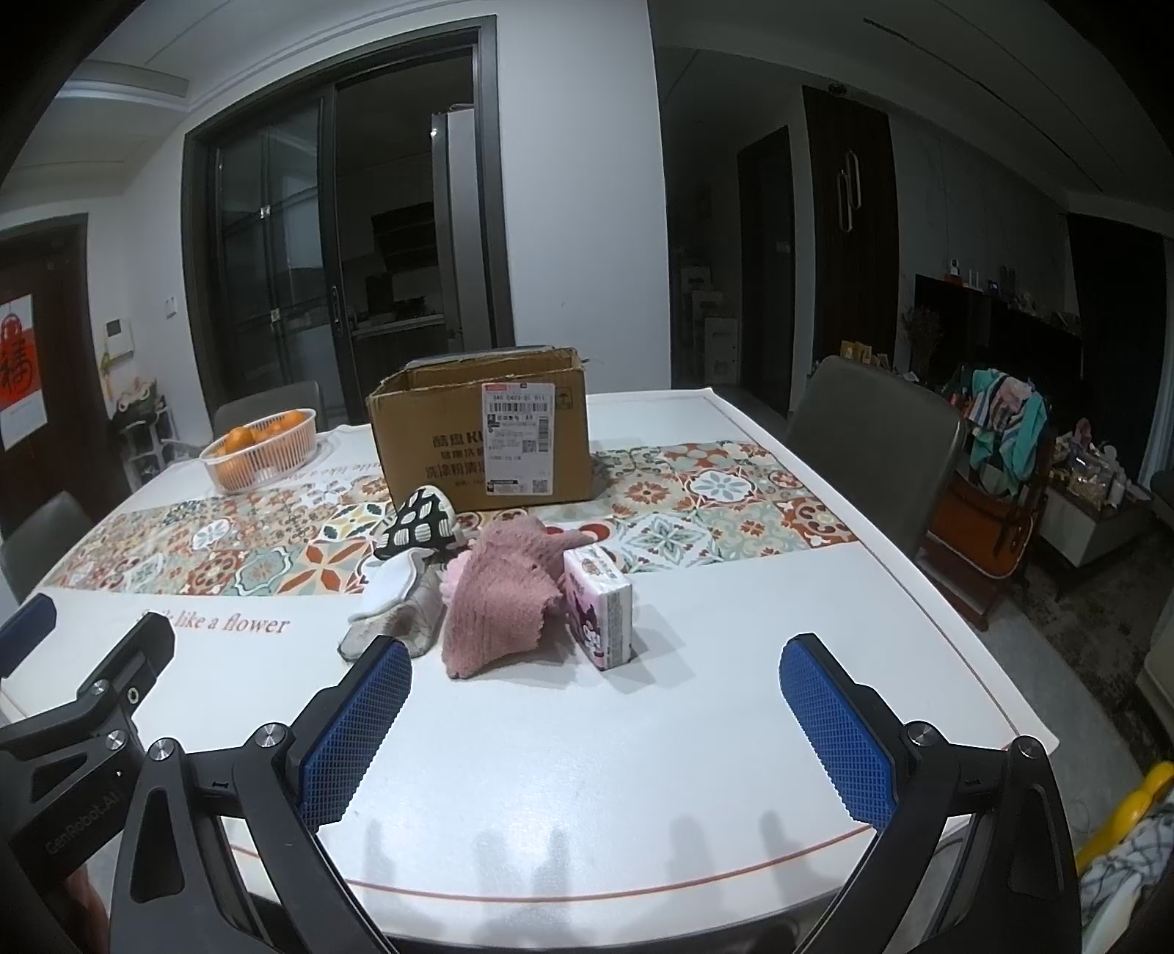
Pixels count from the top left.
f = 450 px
To photograph it on a seamless paper sweep, which of the pink tissue pack or the open cardboard box at column 481, row 439 would need the longer sheet?
the open cardboard box
If a robot sorting these two by position mixed up its rule and ordered them left-to-right instead of right-to-left, which comes first, the black-and-white patterned pouch or the pink tissue pack?
the black-and-white patterned pouch
If a gripper is opened to exactly fit the open cardboard box at column 481, row 439 and then used on the pink tissue pack, would the opening be too wide or too narrow?
too wide
For someone facing the camera, would it be right to tell them the pink tissue pack is on their right compared to the black-and-white patterned pouch?
no
